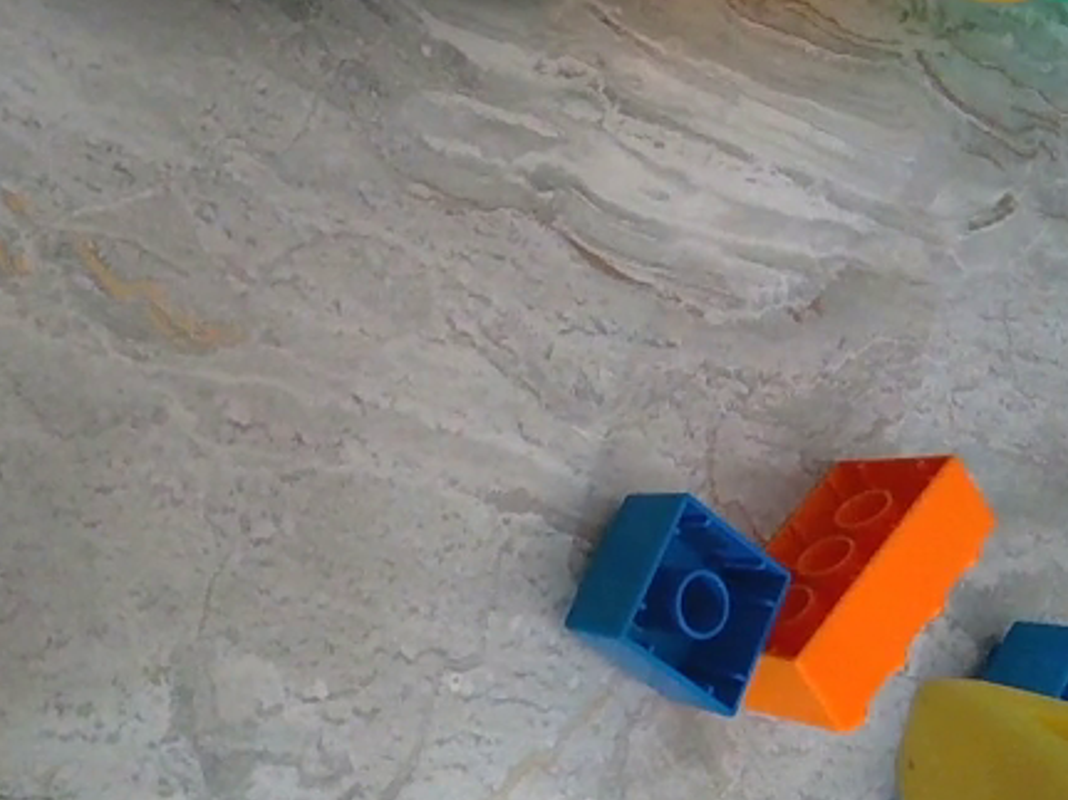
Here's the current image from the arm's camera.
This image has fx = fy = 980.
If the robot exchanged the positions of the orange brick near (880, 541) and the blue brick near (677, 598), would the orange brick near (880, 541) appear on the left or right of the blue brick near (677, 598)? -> Left
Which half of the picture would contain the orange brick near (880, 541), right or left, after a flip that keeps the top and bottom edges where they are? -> Left
